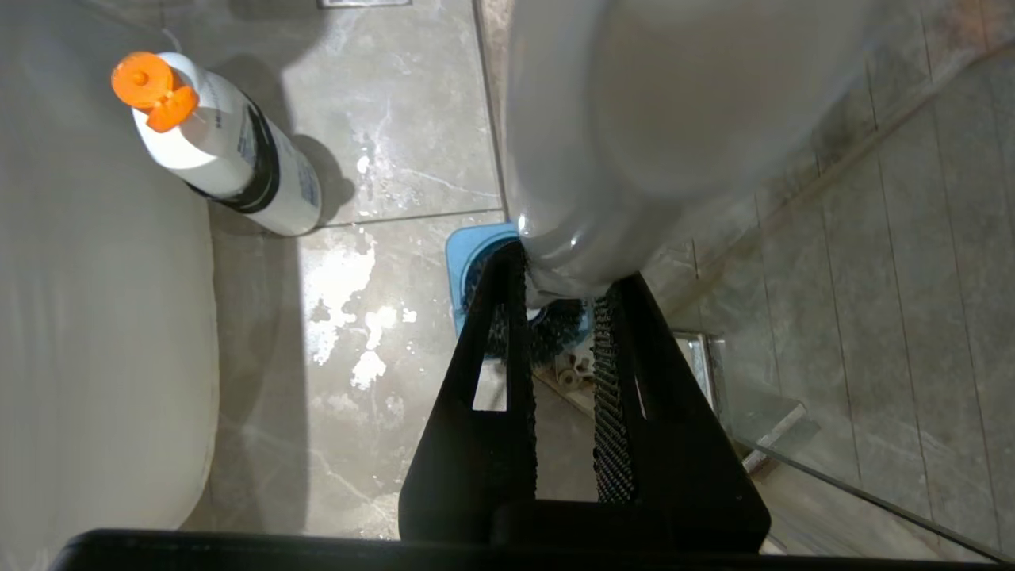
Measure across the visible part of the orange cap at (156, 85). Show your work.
Real size ≈ 2.9 cm
Edge pixels: (135, 108), (172, 70)
Apparent size = √((172 − 135)² + (108 − 70)²) = 53 px
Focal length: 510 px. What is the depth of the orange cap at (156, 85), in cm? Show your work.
Depth = focal length × real size / apparent size = 510 × 2.9 / 53 = 27.9 cm
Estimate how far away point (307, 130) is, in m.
0.538
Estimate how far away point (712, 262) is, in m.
0.572
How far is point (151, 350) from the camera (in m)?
0.416
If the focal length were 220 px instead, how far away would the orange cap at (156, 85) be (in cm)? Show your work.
Depth = focal length × real size / apparent size = 220 × 2.9 / 53 = 12.0 cm
